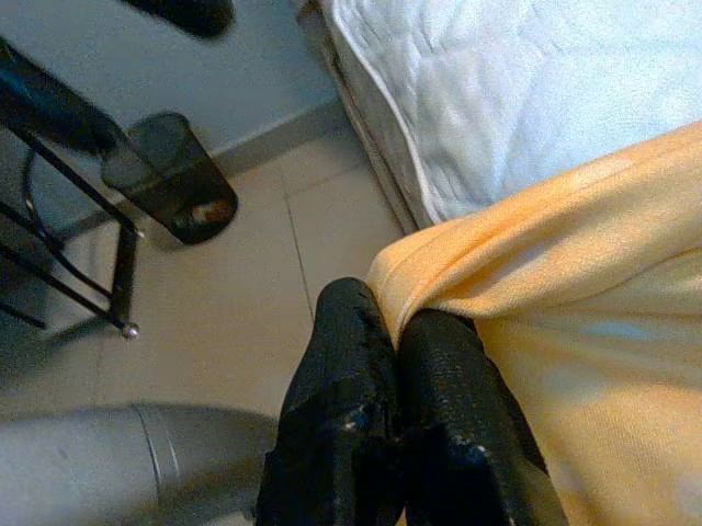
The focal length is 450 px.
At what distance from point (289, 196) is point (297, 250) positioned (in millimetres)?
181

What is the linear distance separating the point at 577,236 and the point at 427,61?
0.303 m

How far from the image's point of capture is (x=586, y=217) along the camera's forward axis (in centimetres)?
7.5

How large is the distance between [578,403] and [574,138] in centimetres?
17.1

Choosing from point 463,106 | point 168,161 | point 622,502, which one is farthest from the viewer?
point 168,161

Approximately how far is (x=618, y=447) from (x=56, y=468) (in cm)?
30.2

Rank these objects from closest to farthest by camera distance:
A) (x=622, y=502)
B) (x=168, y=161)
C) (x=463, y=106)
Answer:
(x=622, y=502)
(x=463, y=106)
(x=168, y=161)

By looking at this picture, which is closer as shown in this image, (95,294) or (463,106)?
(463,106)

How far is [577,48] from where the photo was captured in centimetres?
24.6

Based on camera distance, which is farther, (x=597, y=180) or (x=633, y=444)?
(x=633, y=444)

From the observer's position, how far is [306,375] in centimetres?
6.8

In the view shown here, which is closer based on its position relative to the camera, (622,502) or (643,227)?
(643,227)

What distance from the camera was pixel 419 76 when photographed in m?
0.349

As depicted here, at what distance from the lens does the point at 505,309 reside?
78mm

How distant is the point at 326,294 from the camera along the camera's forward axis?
0.085 metres

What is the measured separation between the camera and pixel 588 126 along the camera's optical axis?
224 mm

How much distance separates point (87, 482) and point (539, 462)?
30.9 cm

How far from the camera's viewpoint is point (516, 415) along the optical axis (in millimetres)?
63

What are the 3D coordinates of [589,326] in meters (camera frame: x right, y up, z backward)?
(0.049, -0.013, -0.092)

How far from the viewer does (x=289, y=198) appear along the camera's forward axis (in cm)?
113.4

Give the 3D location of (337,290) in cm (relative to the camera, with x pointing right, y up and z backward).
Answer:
(-0.3, -0.6, -8.3)

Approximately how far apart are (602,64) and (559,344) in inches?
8.00

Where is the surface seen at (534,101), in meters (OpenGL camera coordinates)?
(0.101, 0.089, -0.250)
